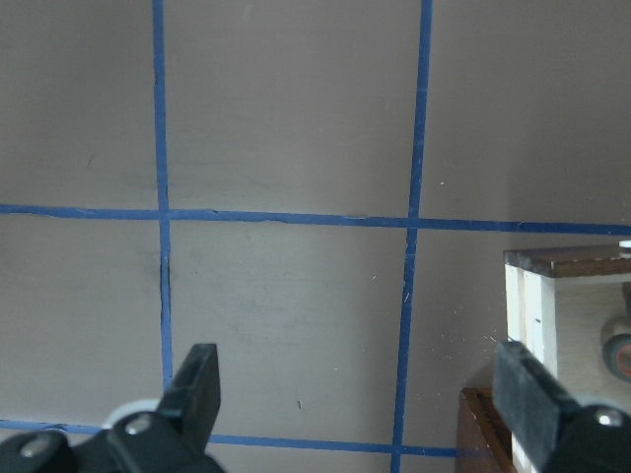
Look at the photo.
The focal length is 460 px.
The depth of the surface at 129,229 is 17.7 inches.
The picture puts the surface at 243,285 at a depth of 17.9 inches.
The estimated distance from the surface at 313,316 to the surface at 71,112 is 11.8 inches.
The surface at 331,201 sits 17.1 inches from the camera.
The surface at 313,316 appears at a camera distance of 17.9 inches.
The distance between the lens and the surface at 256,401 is 18.7 inches.
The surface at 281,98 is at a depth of 16.6 inches.
